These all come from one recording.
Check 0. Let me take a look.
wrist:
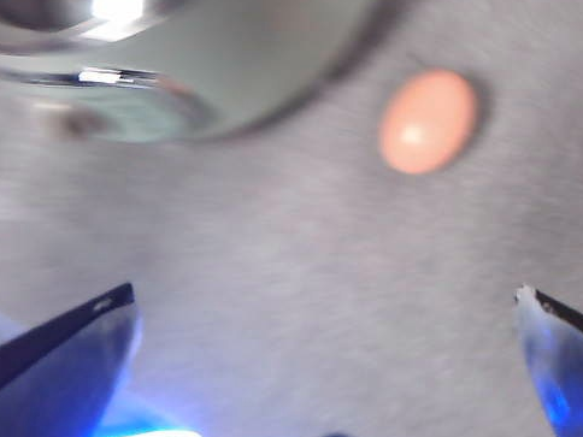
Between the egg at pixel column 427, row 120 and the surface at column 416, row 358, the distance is 4.9 inches.
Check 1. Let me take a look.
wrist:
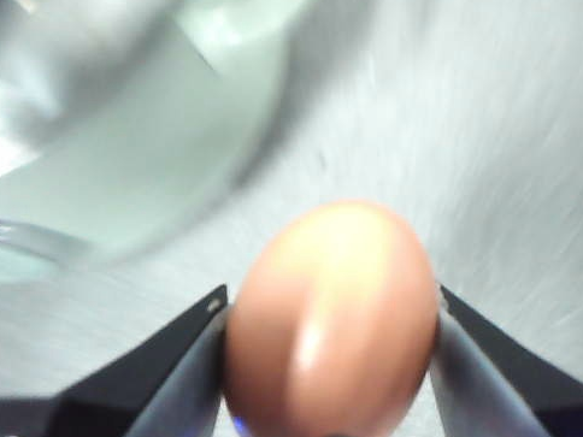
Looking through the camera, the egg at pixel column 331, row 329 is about 4.4 inches away.
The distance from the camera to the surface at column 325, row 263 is 4.8 inches.
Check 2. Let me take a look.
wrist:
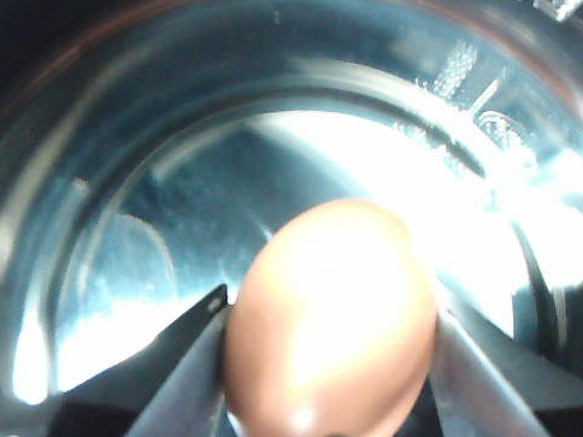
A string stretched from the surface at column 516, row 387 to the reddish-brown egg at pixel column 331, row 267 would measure 1.5 inches.
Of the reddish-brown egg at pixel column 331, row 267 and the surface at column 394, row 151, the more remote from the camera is the surface at column 394, row 151.
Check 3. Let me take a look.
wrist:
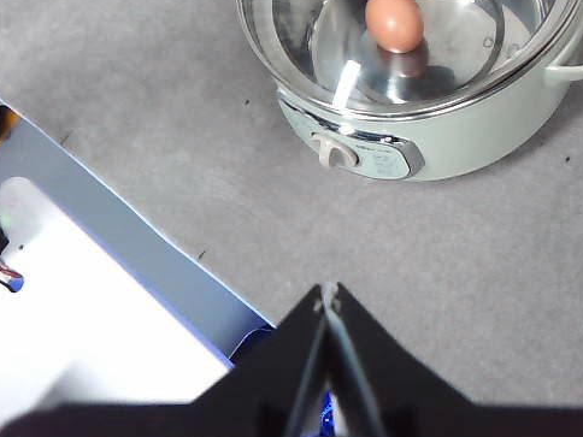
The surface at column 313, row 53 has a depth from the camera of 18.3 inches.
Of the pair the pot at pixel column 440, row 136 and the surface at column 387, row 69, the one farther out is the surface at column 387, row 69.
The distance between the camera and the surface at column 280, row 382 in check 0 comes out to 12.3 inches.
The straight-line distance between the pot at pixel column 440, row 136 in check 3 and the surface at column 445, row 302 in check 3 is 5.8 inches.
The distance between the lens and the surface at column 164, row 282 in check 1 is 11.9 inches.
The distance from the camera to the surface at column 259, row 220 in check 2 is 6.4 inches.
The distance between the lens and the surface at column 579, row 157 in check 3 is 16.7 inches.
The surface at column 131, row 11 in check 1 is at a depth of 11.6 inches.
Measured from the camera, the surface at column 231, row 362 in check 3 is 18.6 inches away.
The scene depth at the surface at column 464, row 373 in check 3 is 16.3 inches.
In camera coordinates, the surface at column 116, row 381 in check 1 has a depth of 4.0 inches.
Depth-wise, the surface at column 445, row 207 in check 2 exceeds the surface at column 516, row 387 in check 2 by 2.7 inches.
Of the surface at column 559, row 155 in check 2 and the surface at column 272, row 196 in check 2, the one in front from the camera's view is the surface at column 559, row 155 in check 2.
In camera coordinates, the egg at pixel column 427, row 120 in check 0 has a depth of 10.8 inches.
